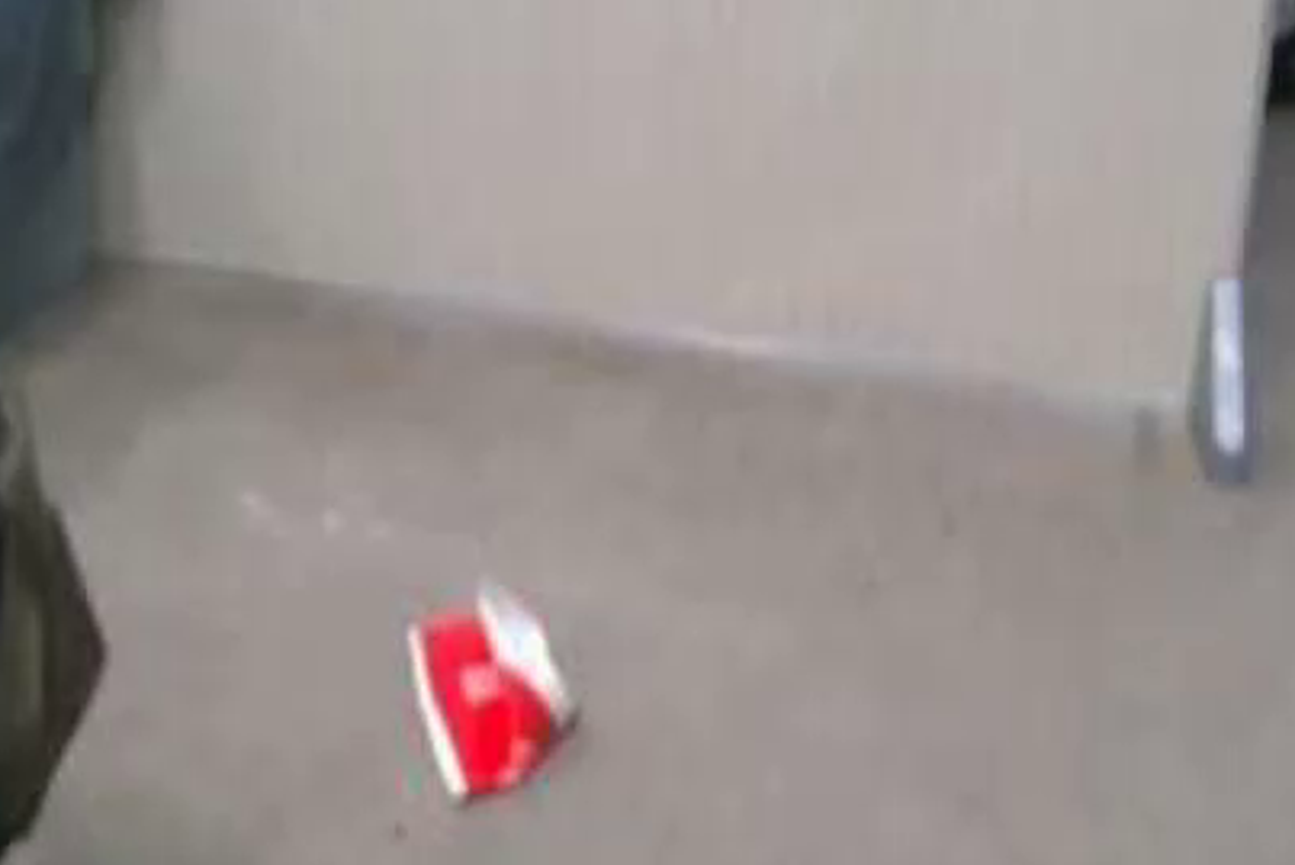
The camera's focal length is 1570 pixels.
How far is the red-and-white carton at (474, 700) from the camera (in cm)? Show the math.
Actual size ≈ 10.1 cm
Edges: (420, 723), (556, 667)
Apparent size = √((556 - 420)² + (723 - 667)²) = 147 px
Distance from the camera = focal length × actual size / apparent size = 1570 × 10.1 / 147 = 107.9 cm
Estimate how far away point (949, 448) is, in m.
1.503
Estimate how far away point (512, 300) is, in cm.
177.0
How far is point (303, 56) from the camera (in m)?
1.750
